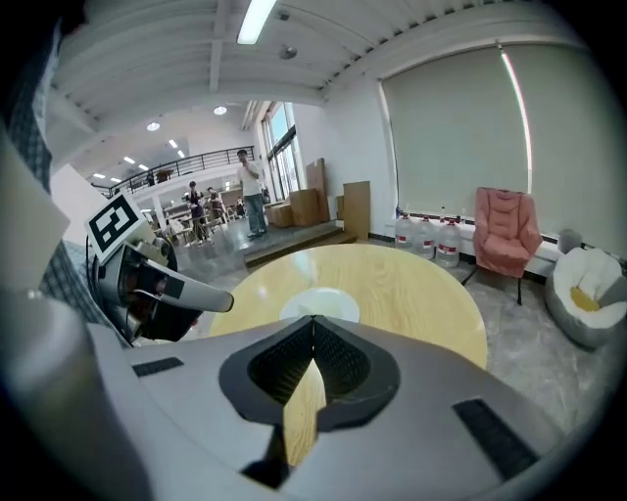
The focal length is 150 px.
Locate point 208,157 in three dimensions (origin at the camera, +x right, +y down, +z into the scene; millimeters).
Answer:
(-4407, -3699, 4896)

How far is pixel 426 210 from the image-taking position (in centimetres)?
164.5

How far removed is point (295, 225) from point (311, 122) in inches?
90.07

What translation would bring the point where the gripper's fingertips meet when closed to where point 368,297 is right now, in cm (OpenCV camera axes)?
(12.1, 5.6, 18.2)

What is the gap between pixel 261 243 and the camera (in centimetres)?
238.9

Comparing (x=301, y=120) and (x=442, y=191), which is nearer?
(x=442, y=191)

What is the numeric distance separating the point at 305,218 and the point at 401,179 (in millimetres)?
1759

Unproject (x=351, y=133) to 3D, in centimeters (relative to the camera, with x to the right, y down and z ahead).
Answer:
(61.0, -182.5, 204.9)

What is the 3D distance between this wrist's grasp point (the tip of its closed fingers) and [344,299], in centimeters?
19.9

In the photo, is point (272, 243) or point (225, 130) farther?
point (225, 130)

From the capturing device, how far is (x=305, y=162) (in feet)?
10.75

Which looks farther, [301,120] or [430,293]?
[301,120]

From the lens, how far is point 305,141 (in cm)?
302.0

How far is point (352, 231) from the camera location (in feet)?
8.65

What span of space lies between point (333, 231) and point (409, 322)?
8.206 ft

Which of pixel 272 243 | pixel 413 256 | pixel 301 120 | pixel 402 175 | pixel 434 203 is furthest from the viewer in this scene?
pixel 301 120

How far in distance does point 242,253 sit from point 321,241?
4.378ft

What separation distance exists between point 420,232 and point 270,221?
3.17 meters

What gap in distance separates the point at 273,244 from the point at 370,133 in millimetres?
2274

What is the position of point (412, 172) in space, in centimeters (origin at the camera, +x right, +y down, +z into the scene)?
(132.6, -97.4, 165.5)

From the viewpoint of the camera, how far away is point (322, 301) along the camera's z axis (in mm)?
290

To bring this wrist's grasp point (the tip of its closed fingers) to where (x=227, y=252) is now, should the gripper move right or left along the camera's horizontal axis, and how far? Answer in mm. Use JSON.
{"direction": "left", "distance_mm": 1402}

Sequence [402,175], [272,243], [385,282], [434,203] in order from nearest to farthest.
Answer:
[385,282], [434,203], [402,175], [272,243]

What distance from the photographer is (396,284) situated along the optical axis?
0.31 meters

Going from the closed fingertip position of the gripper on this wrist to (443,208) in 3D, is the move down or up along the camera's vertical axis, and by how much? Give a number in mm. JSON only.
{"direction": "up", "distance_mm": 485}

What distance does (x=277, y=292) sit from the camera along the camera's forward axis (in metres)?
0.35

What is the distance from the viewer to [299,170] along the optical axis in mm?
4149
